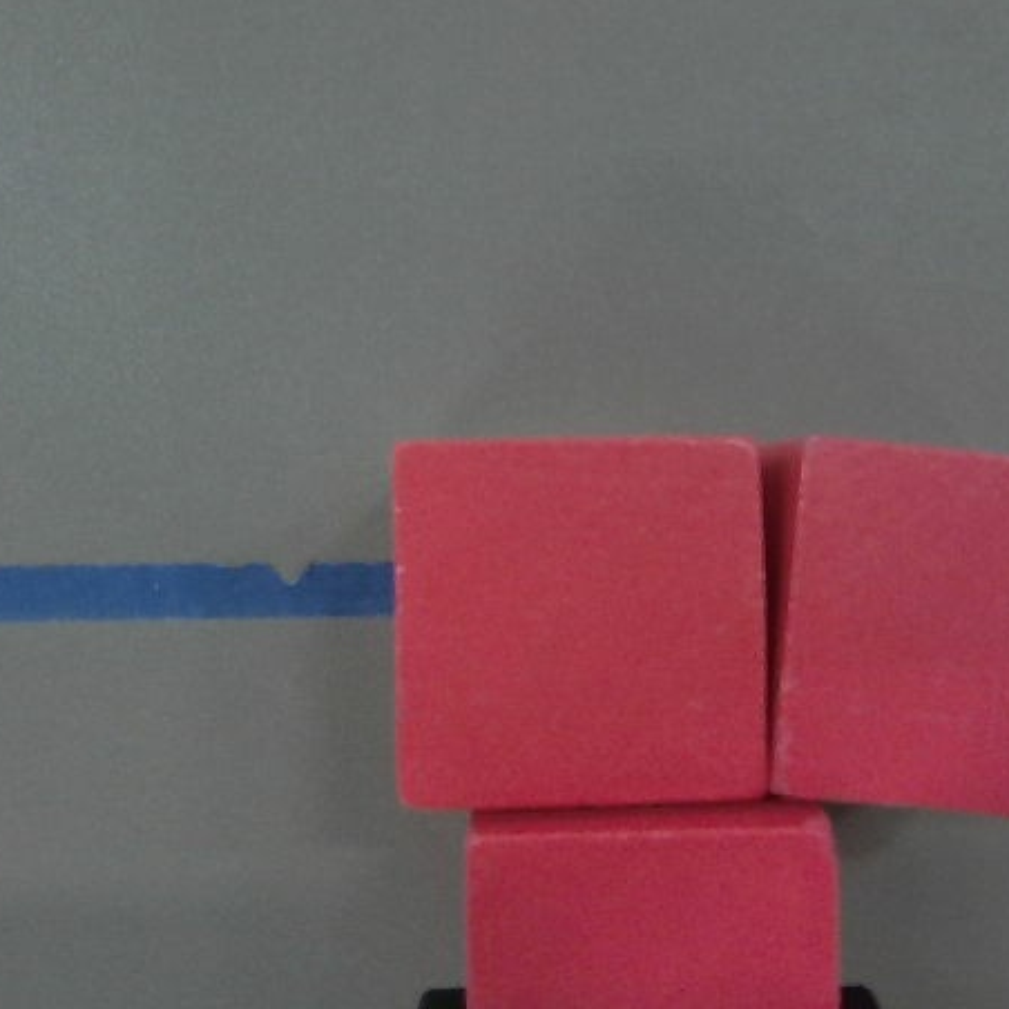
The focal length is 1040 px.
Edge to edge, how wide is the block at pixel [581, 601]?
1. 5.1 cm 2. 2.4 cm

1

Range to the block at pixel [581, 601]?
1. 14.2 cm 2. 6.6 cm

1

